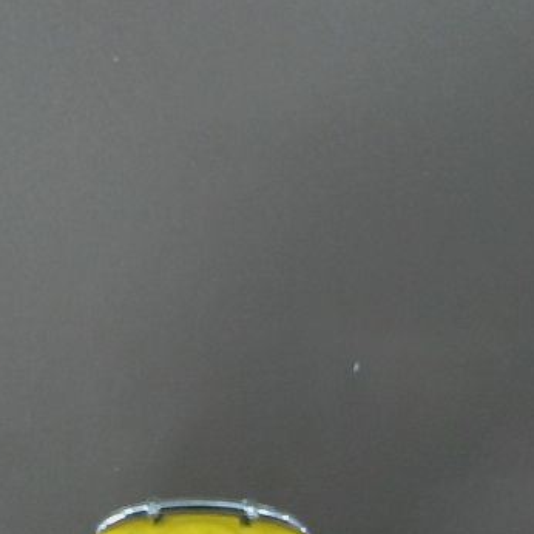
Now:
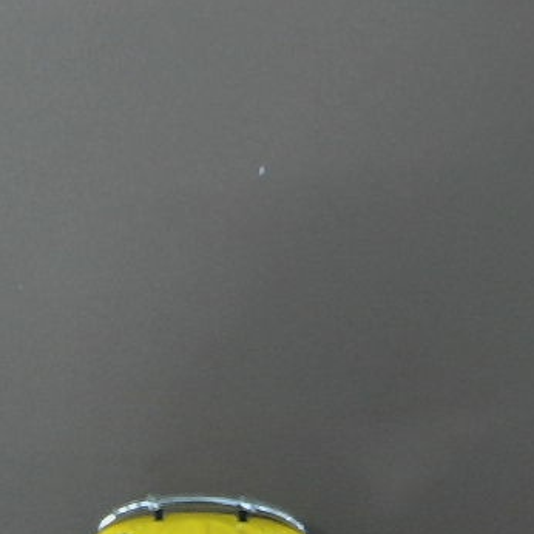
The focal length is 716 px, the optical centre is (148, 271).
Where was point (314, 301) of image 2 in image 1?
[421, 502]
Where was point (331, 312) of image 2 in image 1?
[437, 514]
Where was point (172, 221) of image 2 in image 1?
[285, 413]
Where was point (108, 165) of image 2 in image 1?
[223, 353]
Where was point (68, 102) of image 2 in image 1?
[185, 286]
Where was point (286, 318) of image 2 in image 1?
[393, 518]
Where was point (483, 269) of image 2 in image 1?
out of view
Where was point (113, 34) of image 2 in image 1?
[231, 217]
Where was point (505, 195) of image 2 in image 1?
out of view
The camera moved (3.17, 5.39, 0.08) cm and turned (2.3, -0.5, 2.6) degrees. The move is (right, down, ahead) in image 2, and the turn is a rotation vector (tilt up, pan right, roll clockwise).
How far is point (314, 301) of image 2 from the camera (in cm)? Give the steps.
Match in image 1: (421, 502)
Lens distortion: small
With the camera's turn undone = (421, 502) rotated by (-2.3, 0.5, -2.6) degrees = (443, 522)
Disparity in y = 522 - 301 = 221 px
Pixels from centre = 522 - 271 = 251 px
Depth = (focal length · move down - pixels from centre · move ahead) / disparity = (716 · 5.39 - 251 · 0.08) / 221 = (3859.24 - 20.08) / 221 = 3839.16 / 221 = 17.4 cm
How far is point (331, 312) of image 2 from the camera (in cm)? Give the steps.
Match in image 1: (437, 514)
Lens distortion: small
With the camera's turn undone = (437, 514) rotated by (-2.3, 0.5, -2.6) degrees = (460, 534)
Disparity in y = 534 - 312 = 222 px
Pixels from centre = 534 - 271 = 263 px
Depth = (focal length · move down - pixels from centre · move ahead) / disparity = (716 · 5.39 - 263 · 0.08) / 222 = (3859.24 - 21.04) / 222 = 3838.2 / 222 = 17.3 cm
